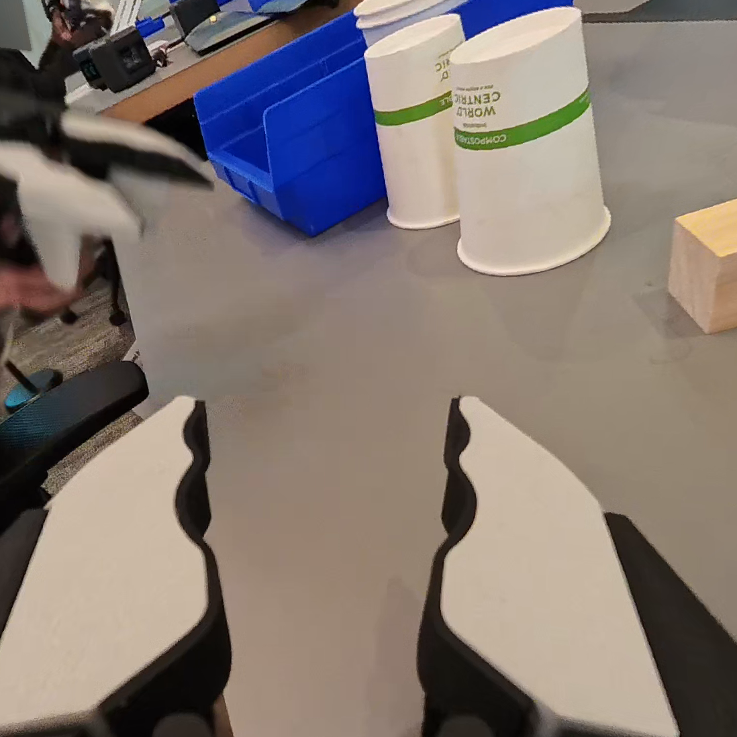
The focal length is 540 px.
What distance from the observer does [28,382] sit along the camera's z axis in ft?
6.630

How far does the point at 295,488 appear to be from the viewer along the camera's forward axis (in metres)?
0.252

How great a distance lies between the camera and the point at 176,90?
75.7cm

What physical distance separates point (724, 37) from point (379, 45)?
31.4cm

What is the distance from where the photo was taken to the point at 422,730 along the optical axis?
6.15 inches

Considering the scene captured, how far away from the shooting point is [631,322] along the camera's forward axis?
276 mm

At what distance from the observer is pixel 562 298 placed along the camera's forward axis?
306mm

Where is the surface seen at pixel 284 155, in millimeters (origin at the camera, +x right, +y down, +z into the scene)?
(-65, -154, 419)

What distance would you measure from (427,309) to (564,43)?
0.453 ft

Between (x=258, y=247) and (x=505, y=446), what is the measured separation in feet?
1.376

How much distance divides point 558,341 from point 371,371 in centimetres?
9.7

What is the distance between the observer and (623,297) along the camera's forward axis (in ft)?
0.957

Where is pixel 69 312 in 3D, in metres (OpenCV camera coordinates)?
(-1.391, -0.250, 2.453)

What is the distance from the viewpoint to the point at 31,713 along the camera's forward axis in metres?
0.053

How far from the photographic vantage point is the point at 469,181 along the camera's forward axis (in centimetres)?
32.7

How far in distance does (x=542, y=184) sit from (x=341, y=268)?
0.153 metres

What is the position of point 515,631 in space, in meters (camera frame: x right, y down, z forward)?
(0.019, 0.035, 0.068)
